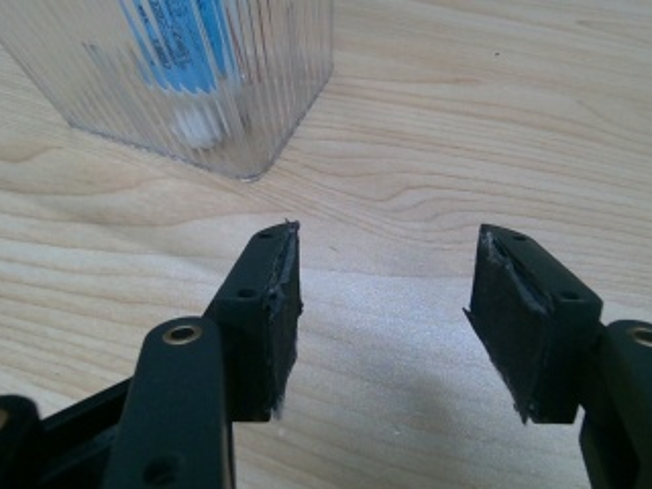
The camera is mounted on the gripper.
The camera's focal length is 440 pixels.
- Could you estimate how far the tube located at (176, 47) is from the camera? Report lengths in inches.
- approximately 5 inches
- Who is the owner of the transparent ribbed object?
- The photo does not show who owns it, so I cannot tell.
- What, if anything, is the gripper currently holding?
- Nothing; the gripper is empty.
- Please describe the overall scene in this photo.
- Two black gripper fingers extend over a light wood-grain surface. Near the upper left stands a clear, ribbed container with a blue item with a white end inside it.
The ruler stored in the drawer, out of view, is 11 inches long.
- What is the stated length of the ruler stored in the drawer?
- 11 inches.
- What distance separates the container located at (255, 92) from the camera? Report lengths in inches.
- approximately 6 inches
